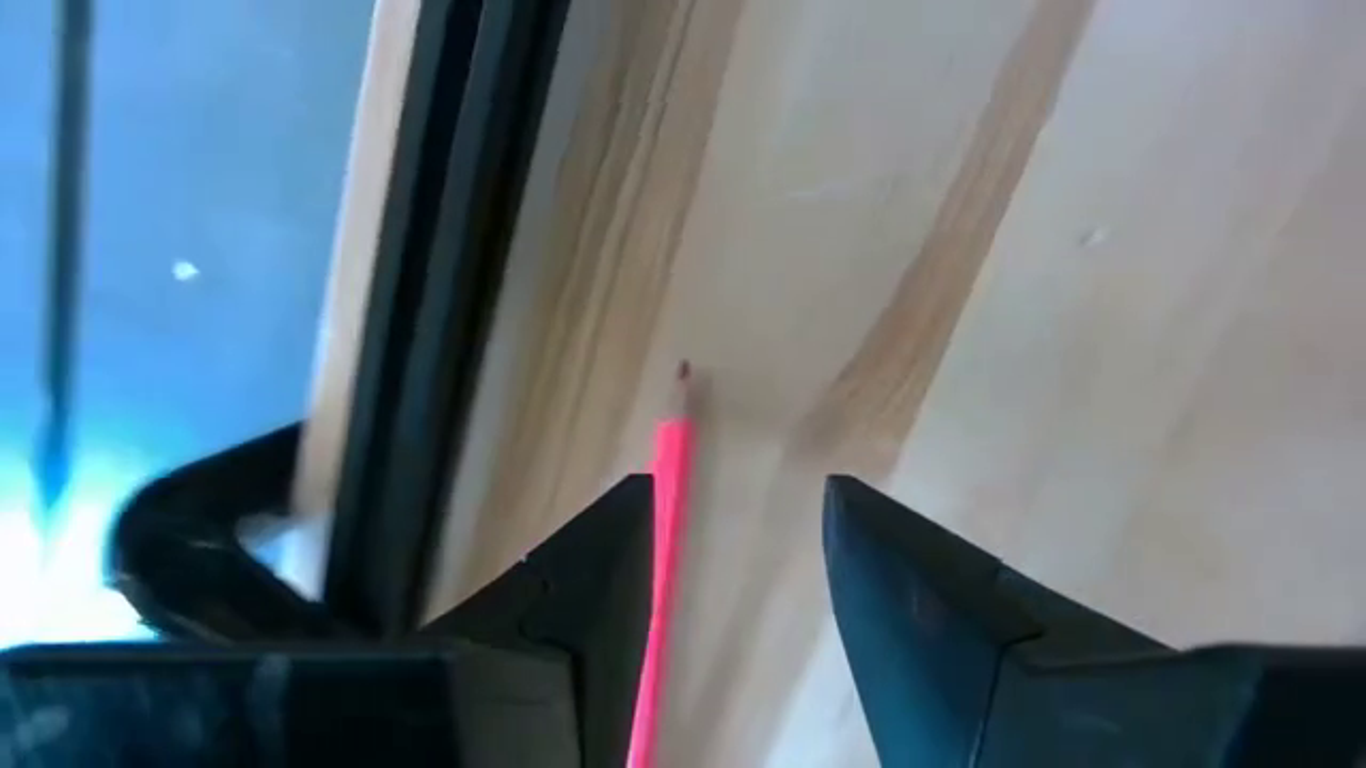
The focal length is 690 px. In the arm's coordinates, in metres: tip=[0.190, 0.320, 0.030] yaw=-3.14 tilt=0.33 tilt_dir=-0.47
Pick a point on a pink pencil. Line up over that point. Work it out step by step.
Pink pencil: at (671, 468)
Going straight down, the gripper lands at: (790, 447)
Gap right in the image ≈ -0.025 m
Gap up in the image ≈ -0.006 m
Image right, in the arm's axes = (cos(yaw), sin(yaw)) = (cos(-3.14), sin(-3.14)) = (-1.000, -0.002)
Image up, in the arm's axes = (-sin(yaw), cos(yaw)) = (0.002, -1.000)
Move = gap right × image right + gap up × image up = -0.025 × (-1.000, -0.002) + (-0.006) × (0.002, -1.000) = (0.025, 0.006) m
Goal = tip + move = (0.190, 0.320) + (0.025, 0.006) = (0.215, 0.326) m
Length of the move = √(0.025² + 0.006²) = 0.026 m
Lined up before moving (within 0.02 m)? 0.026 ≥ 0.02, so no
